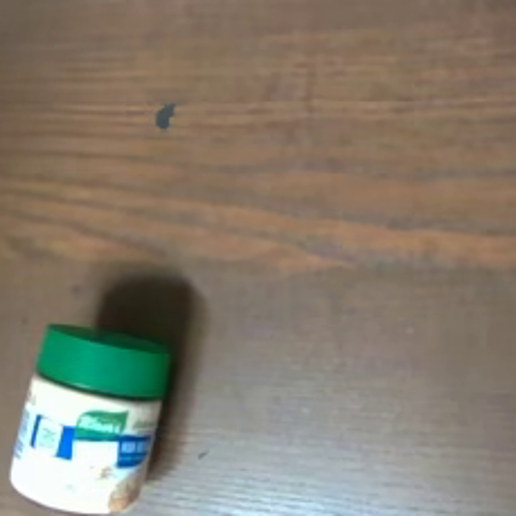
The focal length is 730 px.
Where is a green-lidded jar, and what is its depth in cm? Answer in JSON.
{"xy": [102, 370], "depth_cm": 35.0}
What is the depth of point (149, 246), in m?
0.415
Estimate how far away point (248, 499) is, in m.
0.389
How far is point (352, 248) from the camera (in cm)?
38.2
